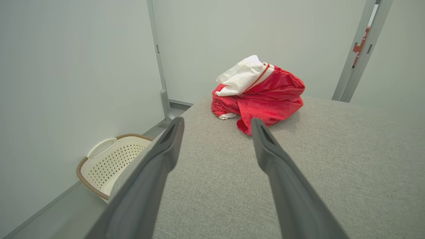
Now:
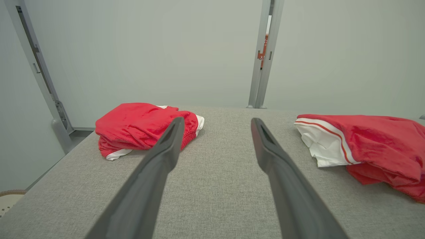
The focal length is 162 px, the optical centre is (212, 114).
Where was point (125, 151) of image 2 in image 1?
[232, 115]
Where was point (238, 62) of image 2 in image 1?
[329, 54]
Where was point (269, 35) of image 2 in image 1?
[371, 27]
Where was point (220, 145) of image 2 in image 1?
[313, 124]
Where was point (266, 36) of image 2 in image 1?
[367, 28]
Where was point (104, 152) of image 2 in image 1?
[217, 112]
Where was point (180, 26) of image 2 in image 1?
[273, 16]
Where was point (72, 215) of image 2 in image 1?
[204, 146]
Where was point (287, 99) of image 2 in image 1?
[382, 100]
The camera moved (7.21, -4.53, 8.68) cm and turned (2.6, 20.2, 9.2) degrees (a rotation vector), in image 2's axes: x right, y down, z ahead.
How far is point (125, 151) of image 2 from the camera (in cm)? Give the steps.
Same point in image 1: (232, 115)
Lens distortion: small
Without the rotation = (232, 115) rotated by (-2.6, -20.2, -9.2) degrees = (175, 124)
Shift in x = 175 - 125 = 50 px
Pixels from centre = 175 - 212 = -37 px
Depth = (focal length * move right - pixels from centre * move ahead) / shift = (162 * 7.21 - (-37) * 8.68) / 50 = (1168.02 - (-321.16)) / 50 = 1489.18 / 50 = 29.8 cm
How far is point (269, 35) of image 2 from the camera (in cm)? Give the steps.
Same point in image 1: (371, 27)
Lens distortion: too large to triangulate
Depth ≈ 67.1 cm
